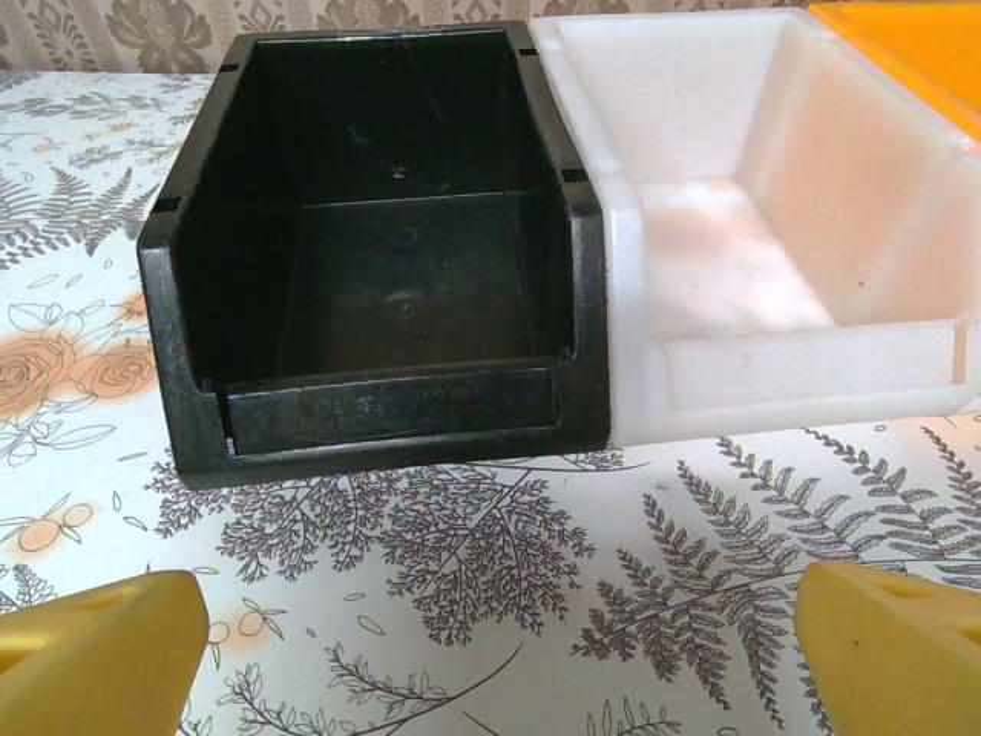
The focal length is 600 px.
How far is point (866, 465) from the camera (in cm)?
19.5
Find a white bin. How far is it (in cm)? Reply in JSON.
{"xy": [791, 206], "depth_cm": 26.4}
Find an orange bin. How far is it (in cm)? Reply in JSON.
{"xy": [925, 42], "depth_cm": 26.5}
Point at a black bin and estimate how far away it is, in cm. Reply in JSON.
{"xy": [370, 246], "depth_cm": 27.3}
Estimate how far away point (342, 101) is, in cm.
25.8
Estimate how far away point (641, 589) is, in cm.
16.9
